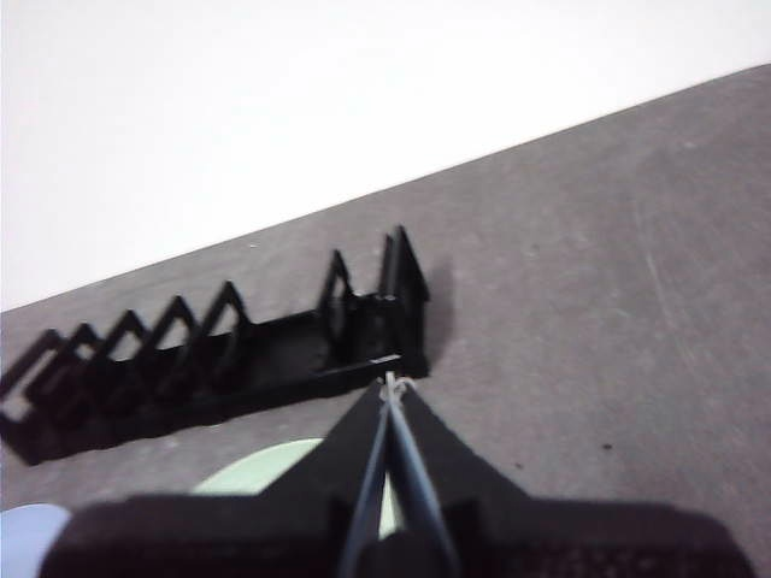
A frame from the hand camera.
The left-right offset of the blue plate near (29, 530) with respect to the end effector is 10.9 inches to the left.
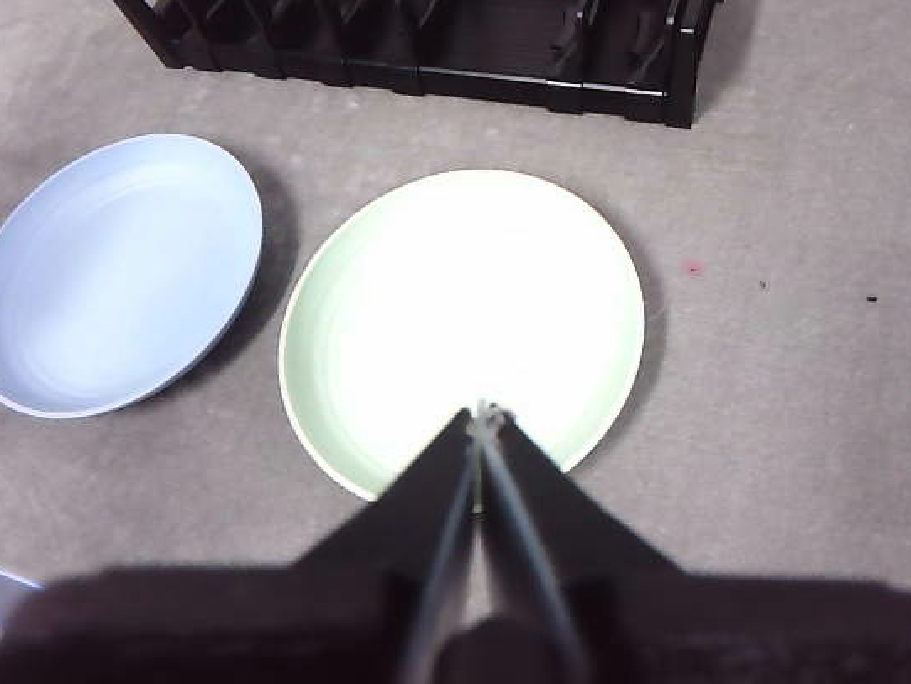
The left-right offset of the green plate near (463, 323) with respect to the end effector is 0.6 inches to the left.
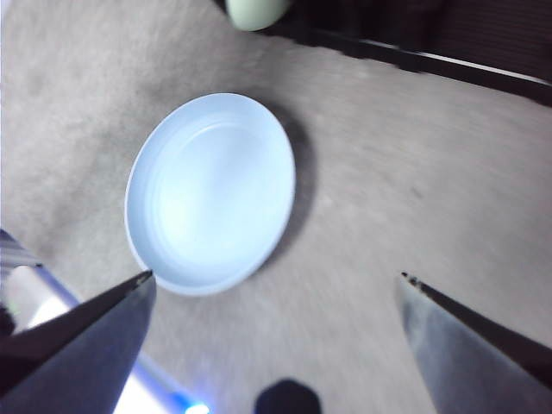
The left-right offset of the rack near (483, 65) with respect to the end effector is 6.0 inches to the right.
